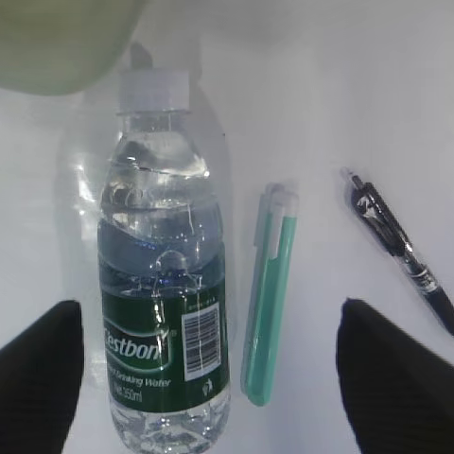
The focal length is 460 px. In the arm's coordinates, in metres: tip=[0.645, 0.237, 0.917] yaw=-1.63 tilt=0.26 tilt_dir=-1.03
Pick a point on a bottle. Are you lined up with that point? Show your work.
Bottle: pixel (165, 313)
Going straight down, the gripper lands at: (168, 245)
Offset right in the image: about -0.002 m
Offset up in the image: about -0.028 m
Image right, in the arm's axes = (cos(yaw), sin(yaw)) = (cos(-1.63), sin(-1.63)) = (-0.059, -0.998)
Image up, in the arm's axes = (-sin(yaw), cos(yaw)) = (0.998, -0.059)
Move = offset right * image right + offset up * image up = -0.002 * (-0.059, -0.998) + (-0.028) * (0.998, -0.059) = (-0.028, 0.004) m
Goal = tip + move = (0.645, 0.237) + (-0.028, 0.004) = (0.617, 0.241) m
Length of the move = sqrt((-0.028)^2 + 0.004^2) = 0.028 m
Lined up (within 0.02 m)? 0.028 >= 0.02, so no
